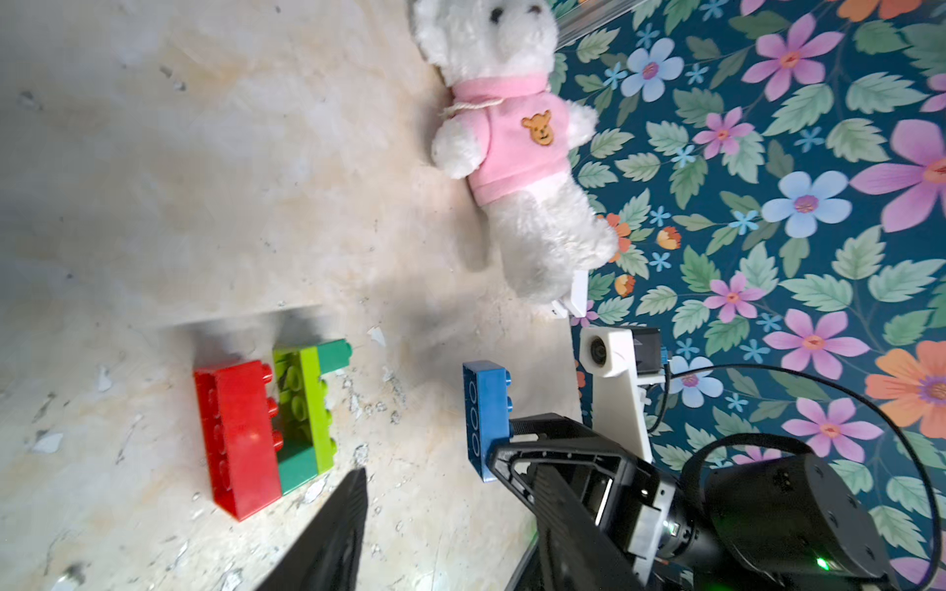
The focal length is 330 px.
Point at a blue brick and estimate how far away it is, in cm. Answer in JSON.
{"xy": [488, 380], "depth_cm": 18.6}
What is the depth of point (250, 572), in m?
0.175
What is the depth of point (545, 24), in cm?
28.9
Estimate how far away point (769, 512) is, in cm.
18.0
